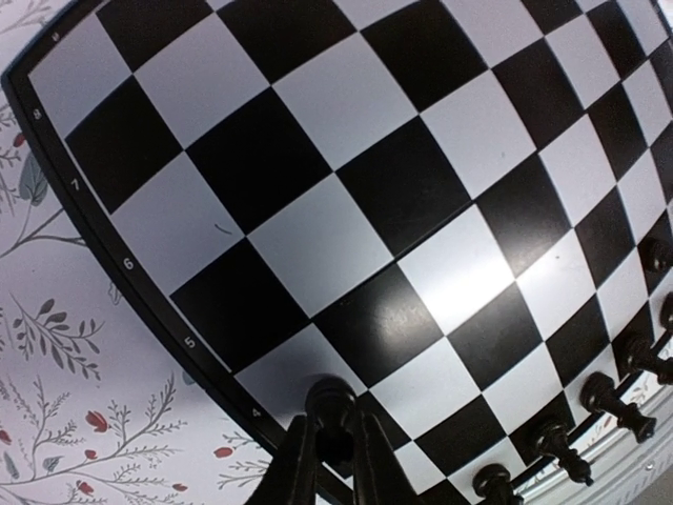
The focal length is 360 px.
What's the depth of pixel (403, 367) in this frame?
A. 7.9 centimetres
B. 11.4 centimetres
B.
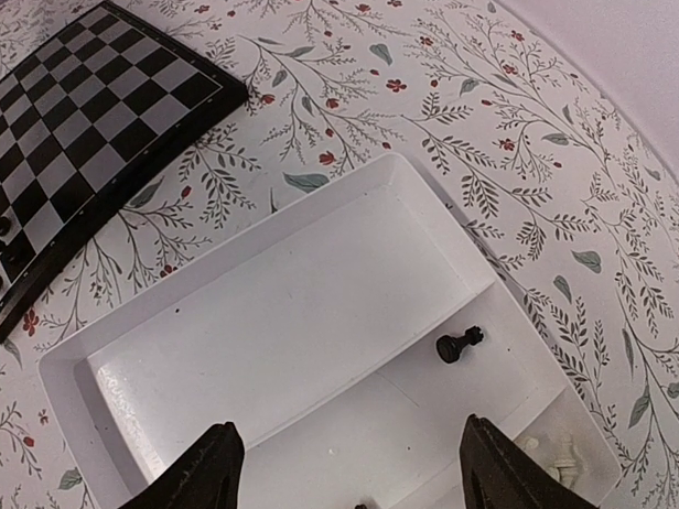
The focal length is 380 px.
What's the depth of pixel (257, 153) in this frame?
A. 26.6 centimetres
B. 44.2 centimetres
A.
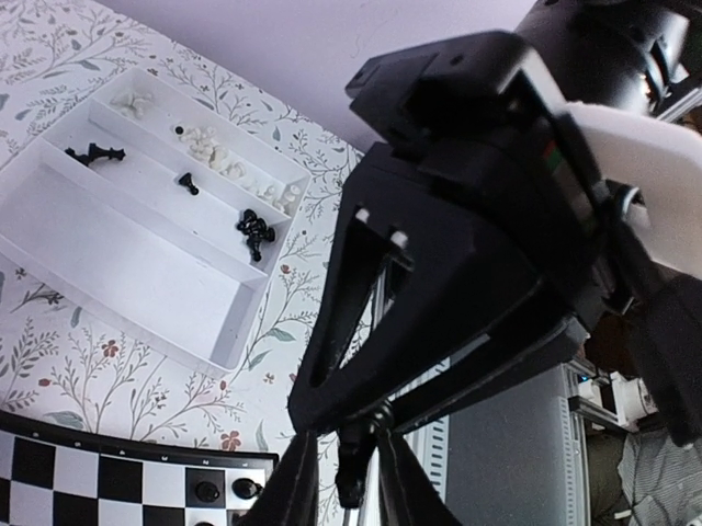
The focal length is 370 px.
What's the depth of pixel (70, 174) in this frame?
A. 9.7 centimetres
B. 16.4 centimetres
C. 27.9 centimetres
C.
